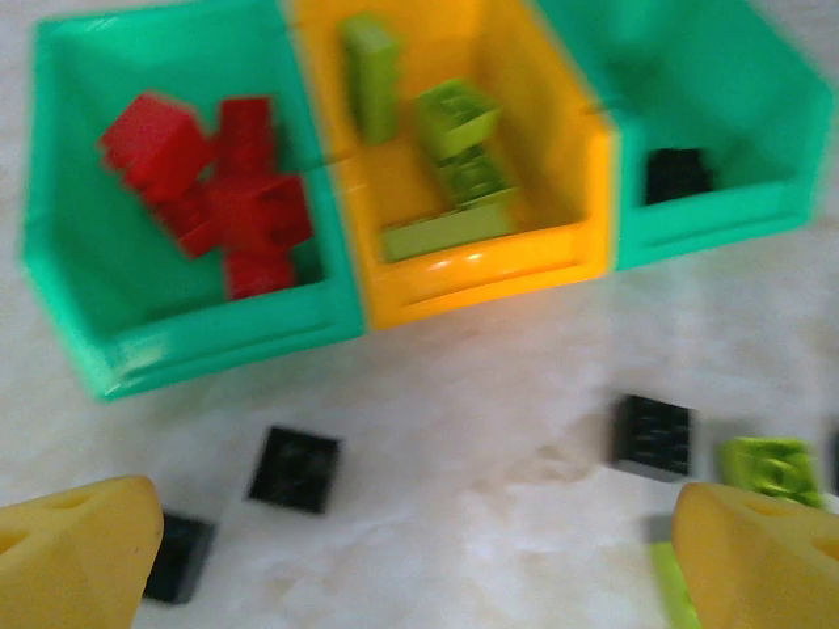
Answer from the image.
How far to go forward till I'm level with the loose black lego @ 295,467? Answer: 9.5 centimeters
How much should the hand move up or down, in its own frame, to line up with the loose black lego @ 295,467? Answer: 7.7 centimeters down
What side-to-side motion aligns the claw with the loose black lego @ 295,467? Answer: 4.9 centimeters to the left
